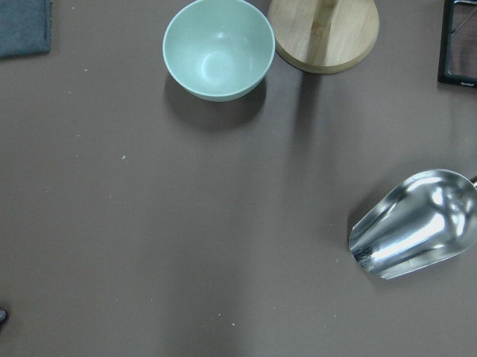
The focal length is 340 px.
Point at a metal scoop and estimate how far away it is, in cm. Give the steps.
Location: (422, 224)
Edge pixels: (402, 183), (431, 263)
Apparent size = √((431 − 402)² + (263 − 183)²) = 85 px
Physical size ≈ 9.4 cm
Distance = focal length × physical size ÷ apparent size = 340 × 9.4 ÷ 85 = 37.6 cm
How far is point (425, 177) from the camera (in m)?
0.392
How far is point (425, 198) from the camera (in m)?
0.396
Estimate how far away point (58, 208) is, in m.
0.435
